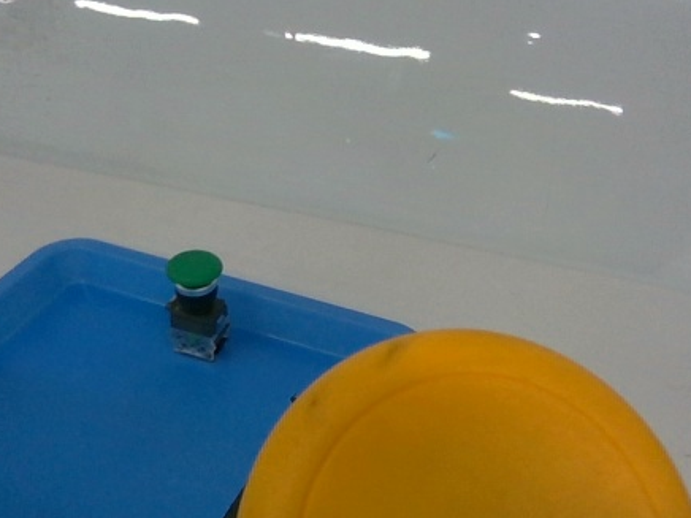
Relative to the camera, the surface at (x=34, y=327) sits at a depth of 47.6 centimeters.
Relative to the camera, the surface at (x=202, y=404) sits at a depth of 42.4 centimeters.
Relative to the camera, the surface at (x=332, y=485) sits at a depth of 6.7 centimeters.
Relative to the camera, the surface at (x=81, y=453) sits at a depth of 38.8 centimeters.
